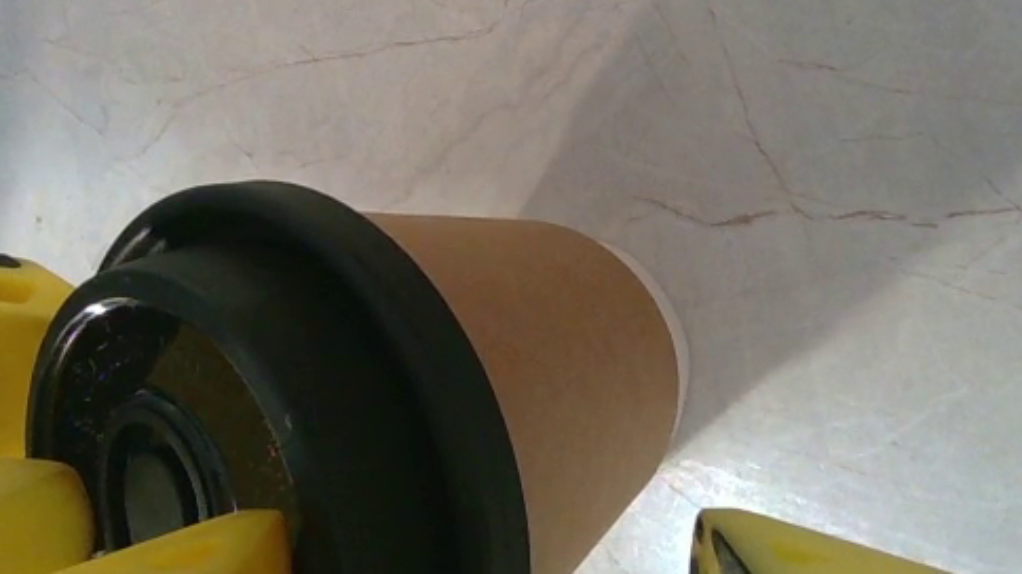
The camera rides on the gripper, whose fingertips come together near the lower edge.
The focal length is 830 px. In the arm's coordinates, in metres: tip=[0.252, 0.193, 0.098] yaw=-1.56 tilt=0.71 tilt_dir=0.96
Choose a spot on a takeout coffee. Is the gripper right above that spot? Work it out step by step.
Takeout coffee: pixel (552, 342)
Going straight down, the gripper lands at: (499, 547)
Error right in the picture ≈ -0.012 m (as if seen from straight overhead; perspective puts the point's pixel right of the landing spot)
Error up in the picture ≈ 0.017 m
Picture right, in the arm's axes = (cos(yaw), sin(yaw)) = (cos(-1.56), sin(-1.56)) = (0.011, -1.000)
Picture up, in the arm's axes = (-sin(yaw), cos(yaw)) = (1.000, 0.011)
Move = error right × picture right + error up × picture up = -0.012 × (0.011, -1.000) + 0.017 × (1.000, 0.011) = (0.017, 0.012) m
Target = tip + move = (0.252, 0.193) + (0.017, 0.012) = (0.269, 0.205) m
Length of the move = √(0.017² + 0.012²) = 0.021 m
Lined up (within 0.02 m)? 0.021 ≥ 0.02, so no
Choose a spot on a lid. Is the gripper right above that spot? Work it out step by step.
Lid: pixel (277, 427)
Going straight down, the gripper lands at: (499, 547)
Error right in the picture ≈ -0.019 m
Error up in the picture ≈ 0.015 m
Picture right, in the arm's axes = (cos(yaw), sin(yaw)) = (cos(-1.56), sin(-1.56)) = (0.011, -1.000)
Picture up, in the arm's axes = (-sin(yaw), cos(yaw)) = (1.000, 0.011)
Move = error right × picture right + error up × picture up = -0.019 × (0.011, -1.000) + 0.015 × (1.000, 0.011) = (0.015, 0.019) m
Target = tip + move = (0.252, 0.193) + (0.015, 0.019) = (0.267, 0.212) m
Length of the move = √(0.015² + 0.019²) = 0.024 m
Lined up (within 0.02 m)? 0.024 ≥ 0.02, so no
